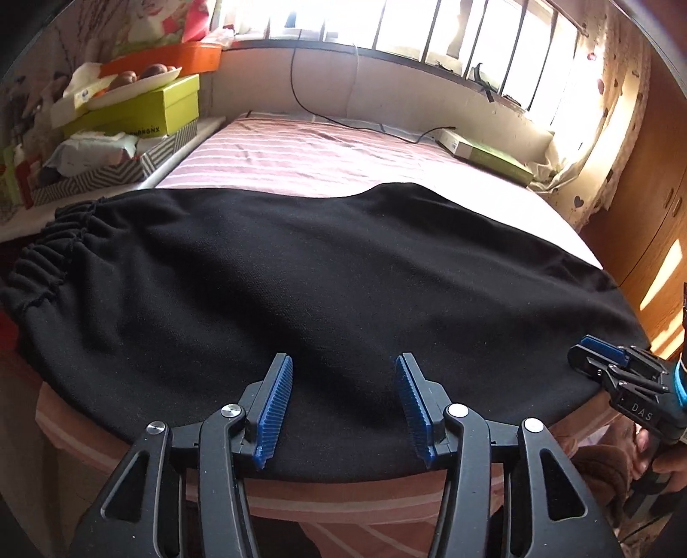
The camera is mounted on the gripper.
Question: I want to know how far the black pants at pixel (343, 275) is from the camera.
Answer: Somewhere near 16.5 cm.

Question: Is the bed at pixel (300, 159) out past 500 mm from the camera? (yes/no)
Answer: no

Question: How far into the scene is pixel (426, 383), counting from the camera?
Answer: I'd estimate 9.1 cm.

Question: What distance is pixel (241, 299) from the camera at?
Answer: Its depth is about 13.0 cm.

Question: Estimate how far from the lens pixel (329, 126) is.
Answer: About 49.0 cm.

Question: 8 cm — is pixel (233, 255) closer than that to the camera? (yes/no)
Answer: no

